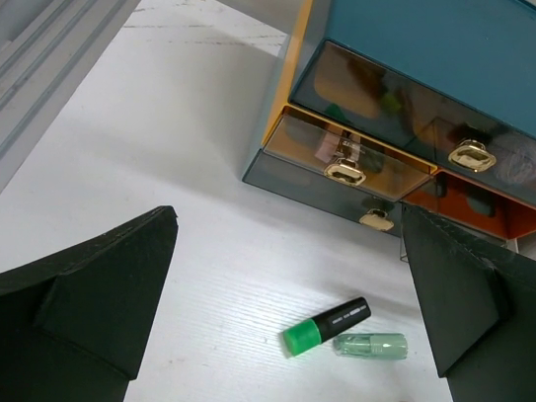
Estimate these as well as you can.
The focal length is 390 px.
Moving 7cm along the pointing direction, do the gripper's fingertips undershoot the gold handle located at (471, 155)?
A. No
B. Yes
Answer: B.
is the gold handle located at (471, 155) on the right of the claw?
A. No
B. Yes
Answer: B.
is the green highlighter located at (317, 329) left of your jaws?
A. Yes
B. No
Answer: B.
